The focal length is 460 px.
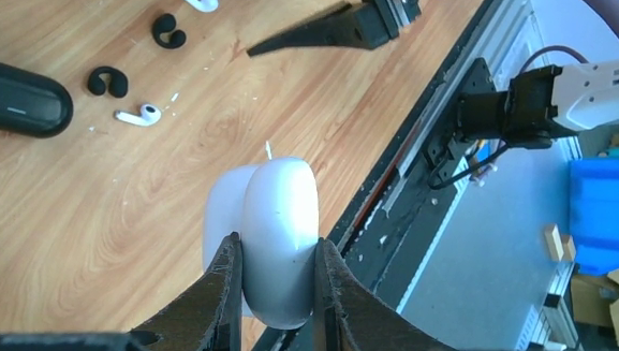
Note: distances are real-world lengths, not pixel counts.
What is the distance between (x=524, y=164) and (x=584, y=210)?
0.234m

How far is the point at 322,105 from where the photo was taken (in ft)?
1.566

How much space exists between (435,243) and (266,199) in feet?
1.741

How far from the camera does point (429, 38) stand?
0.610m

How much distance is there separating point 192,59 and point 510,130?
396 mm

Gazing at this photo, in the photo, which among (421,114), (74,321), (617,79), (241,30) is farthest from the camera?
(421,114)

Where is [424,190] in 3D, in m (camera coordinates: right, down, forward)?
(0.147, 0.020, 0.604)

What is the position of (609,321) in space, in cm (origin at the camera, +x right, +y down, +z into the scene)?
(204.0, 99.5, 319.4)

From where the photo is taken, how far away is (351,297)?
99 mm

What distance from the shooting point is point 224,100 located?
0.396m

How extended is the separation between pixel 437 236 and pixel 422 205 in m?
0.057

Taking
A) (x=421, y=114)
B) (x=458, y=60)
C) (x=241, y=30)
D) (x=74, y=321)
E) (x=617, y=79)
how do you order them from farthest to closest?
1. (x=458, y=60)
2. (x=421, y=114)
3. (x=617, y=79)
4. (x=241, y=30)
5. (x=74, y=321)

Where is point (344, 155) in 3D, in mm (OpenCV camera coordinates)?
(37, -21, 501)

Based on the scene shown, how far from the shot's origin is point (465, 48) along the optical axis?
671 millimetres

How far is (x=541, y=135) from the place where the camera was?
55.5cm

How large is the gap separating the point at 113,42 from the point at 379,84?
11.99 inches

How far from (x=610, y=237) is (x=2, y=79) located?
1.001m

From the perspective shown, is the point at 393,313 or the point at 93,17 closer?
the point at 393,313

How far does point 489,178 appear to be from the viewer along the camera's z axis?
727 millimetres

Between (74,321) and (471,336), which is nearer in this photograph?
(74,321)

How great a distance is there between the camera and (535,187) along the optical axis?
849mm

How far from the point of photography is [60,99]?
28.6 cm

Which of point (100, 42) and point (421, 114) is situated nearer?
point (100, 42)
